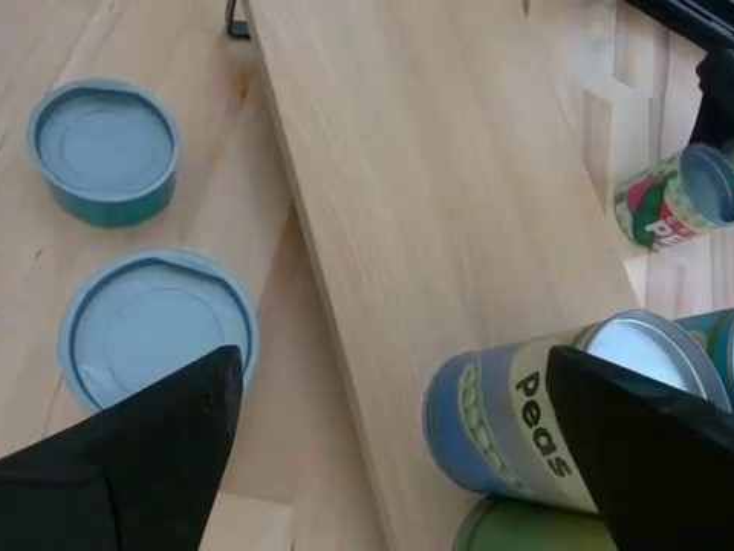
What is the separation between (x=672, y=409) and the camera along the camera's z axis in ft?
0.241

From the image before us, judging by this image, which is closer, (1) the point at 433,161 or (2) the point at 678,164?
(1) the point at 433,161

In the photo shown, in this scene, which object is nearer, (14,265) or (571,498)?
(571,498)

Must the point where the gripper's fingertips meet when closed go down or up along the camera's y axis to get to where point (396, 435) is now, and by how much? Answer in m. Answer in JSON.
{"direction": "down", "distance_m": 0.053}

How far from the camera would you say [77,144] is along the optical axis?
0.736ft

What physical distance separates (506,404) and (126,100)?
0.734ft

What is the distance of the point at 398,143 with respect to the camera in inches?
10.62

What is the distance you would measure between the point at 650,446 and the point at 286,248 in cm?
22.4

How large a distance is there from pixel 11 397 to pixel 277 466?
0.124m

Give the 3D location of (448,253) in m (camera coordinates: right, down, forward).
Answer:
(0.043, -0.012, 0.261)

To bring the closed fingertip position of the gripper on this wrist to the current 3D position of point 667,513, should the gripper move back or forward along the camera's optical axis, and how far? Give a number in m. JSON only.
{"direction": "back", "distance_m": 0.037}

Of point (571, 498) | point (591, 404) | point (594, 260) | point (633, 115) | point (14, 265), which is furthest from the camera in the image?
point (633, 115)

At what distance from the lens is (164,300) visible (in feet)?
0.573

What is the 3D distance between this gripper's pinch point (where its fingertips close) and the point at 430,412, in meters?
0.128

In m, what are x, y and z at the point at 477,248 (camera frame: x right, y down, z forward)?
(0.060, -0.014, 0.269)

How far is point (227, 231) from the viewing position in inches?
10.53

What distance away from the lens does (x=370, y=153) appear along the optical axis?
0.856 feet

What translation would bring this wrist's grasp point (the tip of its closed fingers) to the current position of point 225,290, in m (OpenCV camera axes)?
(-0.061, -0.014, 0.074)

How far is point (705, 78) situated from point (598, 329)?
0.890ft

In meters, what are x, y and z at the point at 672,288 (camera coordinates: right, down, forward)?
(0.241, 0.010, 0.393)

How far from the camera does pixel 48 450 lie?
59 mm

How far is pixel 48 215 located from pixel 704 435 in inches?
10.58

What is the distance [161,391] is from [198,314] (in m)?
0.103

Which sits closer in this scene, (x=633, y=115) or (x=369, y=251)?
(x=369, y=251)

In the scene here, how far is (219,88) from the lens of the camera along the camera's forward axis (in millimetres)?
290

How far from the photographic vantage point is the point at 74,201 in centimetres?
22.2

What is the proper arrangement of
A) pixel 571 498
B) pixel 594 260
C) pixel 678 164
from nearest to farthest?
pixel 571 498
pixel 594 260
pixel 678 164
